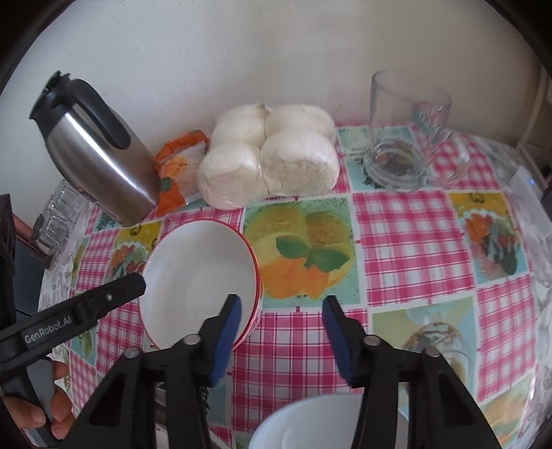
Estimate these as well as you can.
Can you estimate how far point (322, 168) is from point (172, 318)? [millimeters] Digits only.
194
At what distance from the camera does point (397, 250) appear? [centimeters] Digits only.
18.0
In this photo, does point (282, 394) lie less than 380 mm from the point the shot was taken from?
Yes
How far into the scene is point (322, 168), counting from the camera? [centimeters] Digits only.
18.0
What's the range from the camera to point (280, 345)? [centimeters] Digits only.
17.1
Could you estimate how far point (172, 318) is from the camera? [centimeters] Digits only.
16.9
